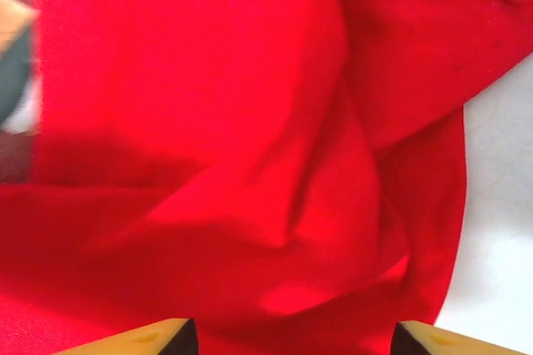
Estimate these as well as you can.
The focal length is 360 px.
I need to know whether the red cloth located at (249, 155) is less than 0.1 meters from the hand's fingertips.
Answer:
Yes
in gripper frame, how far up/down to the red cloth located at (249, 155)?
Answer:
0.030 meters up
